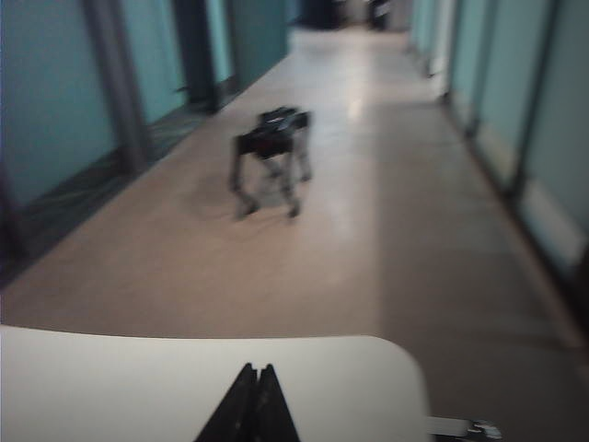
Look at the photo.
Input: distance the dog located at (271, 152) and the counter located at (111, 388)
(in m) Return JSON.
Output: {"estimate_m": 1.8}
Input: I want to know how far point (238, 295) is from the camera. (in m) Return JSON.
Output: {"estimate_m": 1.7}
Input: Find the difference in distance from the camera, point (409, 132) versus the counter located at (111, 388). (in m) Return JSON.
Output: {"estimate_m": 3.0}
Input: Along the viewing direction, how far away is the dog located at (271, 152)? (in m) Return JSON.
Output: {"estimate_m": 2.1}
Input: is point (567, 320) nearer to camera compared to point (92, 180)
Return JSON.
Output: {"estimate": true}
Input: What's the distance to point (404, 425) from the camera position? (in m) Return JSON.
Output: {"estimate_m": 0.4}
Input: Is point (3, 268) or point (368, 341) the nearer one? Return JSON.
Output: {"estimate": "point (368, 341)"}
